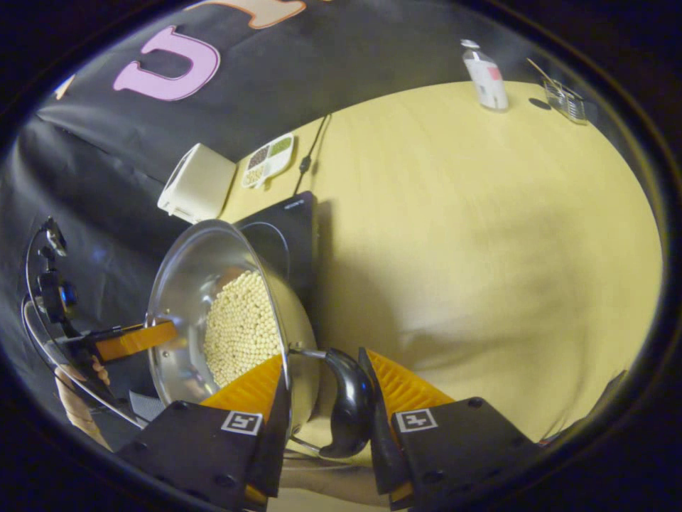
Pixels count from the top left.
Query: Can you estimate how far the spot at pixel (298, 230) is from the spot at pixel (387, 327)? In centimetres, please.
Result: 18.7 centimetres
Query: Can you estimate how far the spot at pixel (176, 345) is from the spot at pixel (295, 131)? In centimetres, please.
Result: 60.0 centimetres
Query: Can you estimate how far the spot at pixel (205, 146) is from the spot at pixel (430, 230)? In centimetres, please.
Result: 63.2 centimetres
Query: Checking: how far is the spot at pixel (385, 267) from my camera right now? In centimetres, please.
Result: 28.6 centimetres
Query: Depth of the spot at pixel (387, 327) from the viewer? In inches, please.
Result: 10.1 inches
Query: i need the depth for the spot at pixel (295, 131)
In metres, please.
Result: 0.515 metres
